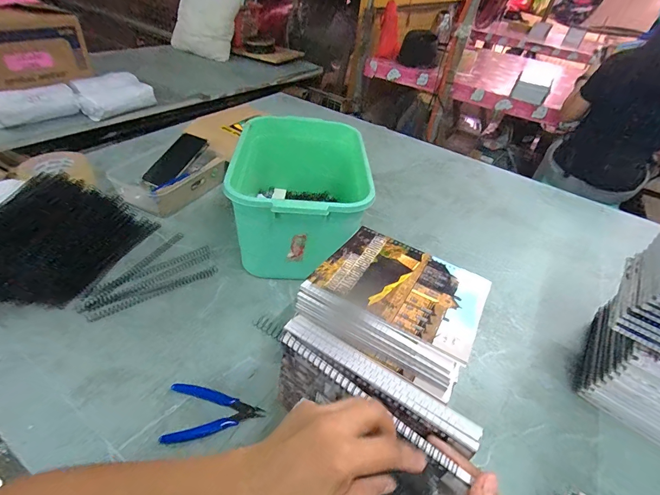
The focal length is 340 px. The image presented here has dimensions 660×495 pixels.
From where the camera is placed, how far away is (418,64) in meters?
2.220

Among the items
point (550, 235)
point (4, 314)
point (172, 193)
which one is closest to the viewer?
point (4, 314)

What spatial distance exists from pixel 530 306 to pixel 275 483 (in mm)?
608

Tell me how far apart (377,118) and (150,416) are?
2.358 m

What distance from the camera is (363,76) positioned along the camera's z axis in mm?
2385

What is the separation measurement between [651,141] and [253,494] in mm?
1957

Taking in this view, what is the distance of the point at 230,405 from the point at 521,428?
0.402 metres

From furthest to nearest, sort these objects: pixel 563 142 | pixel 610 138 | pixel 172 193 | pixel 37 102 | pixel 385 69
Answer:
pixel 385 69
pixel 563 142
pixel 610 138
pixel 37 102
pixel 172 193

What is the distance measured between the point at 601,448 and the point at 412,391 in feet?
1.120

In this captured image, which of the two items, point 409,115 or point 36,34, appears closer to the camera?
point 36,34

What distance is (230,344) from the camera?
526 millimetres

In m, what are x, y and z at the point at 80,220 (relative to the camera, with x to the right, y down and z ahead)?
(-0.463, -0.051, 0.629)

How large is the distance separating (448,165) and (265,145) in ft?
2.089

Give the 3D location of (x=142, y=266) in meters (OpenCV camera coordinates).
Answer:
(-0.345, 0.034, 0.625)

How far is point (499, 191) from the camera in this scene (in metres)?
1.001

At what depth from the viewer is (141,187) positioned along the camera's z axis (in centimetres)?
81.0

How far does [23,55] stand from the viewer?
1464 millimetres

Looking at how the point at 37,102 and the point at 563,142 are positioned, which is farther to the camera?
the point at 563,142

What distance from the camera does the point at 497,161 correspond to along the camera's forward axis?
2263 mm

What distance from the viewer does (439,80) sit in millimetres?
2028

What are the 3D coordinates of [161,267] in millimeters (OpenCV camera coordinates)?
(-311, 36, 625)

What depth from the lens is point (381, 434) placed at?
244 millimetres

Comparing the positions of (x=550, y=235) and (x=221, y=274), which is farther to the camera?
(x=550, y=235)
